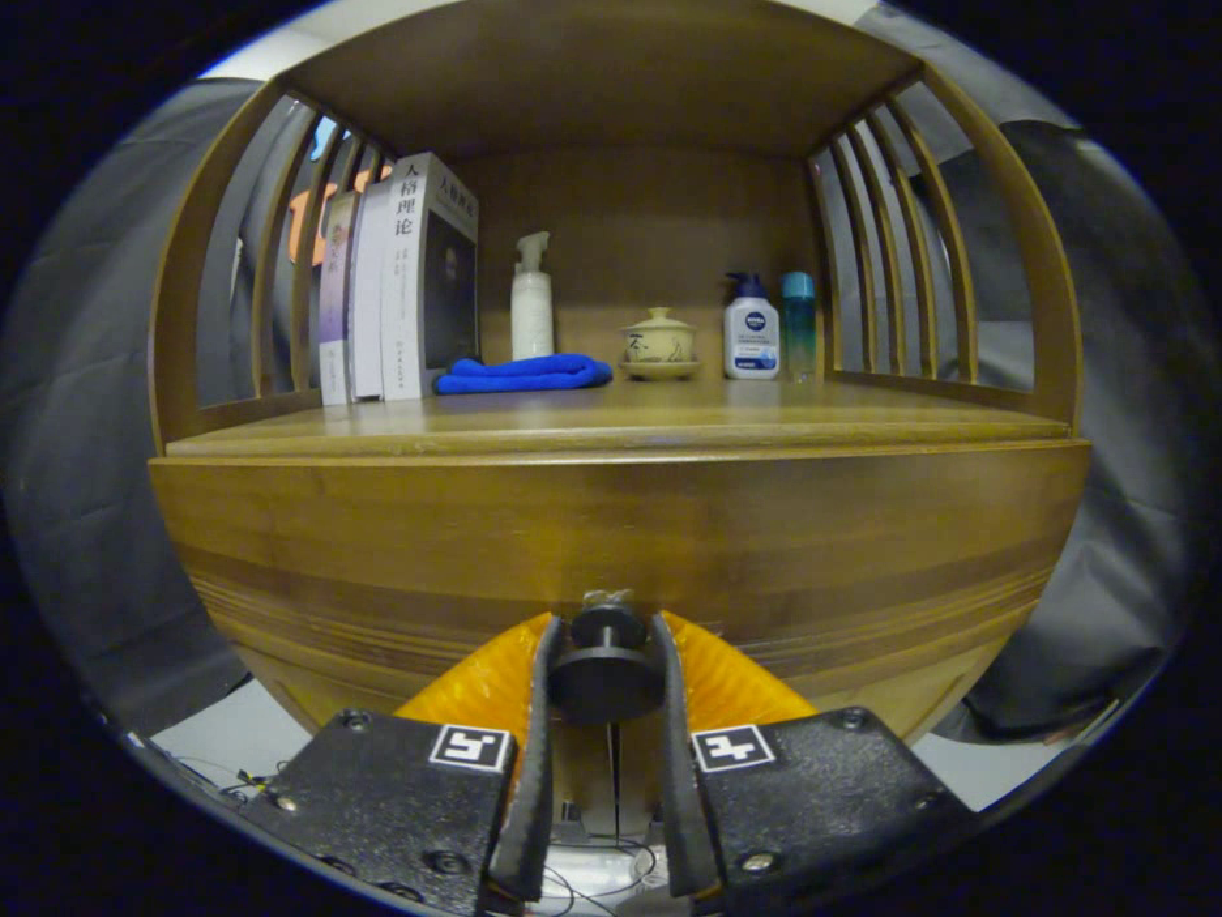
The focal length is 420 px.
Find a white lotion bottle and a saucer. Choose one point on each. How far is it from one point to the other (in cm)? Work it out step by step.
White lotion bottle: at (751, 329), depth ≈ 42.3 cm
Saucer: at (661, 372), depth ≈ 39.5 cm
Gap across the image ≈ 12.3 cm
Depth gap = 42.3 - 39.5 = 2.8 cm
Distance = sqrt(gap across the image^2 + depth gap^2) = sqrt(12.3^2 + 2.8^2) = 12.6 cm
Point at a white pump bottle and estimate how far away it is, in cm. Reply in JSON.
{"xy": [533, 305], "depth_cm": 40.9}
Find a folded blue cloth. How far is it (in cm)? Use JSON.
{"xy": [522, 372], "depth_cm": 33.1}
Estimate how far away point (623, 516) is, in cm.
12.6
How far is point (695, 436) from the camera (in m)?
0.127
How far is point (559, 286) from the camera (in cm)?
44.8
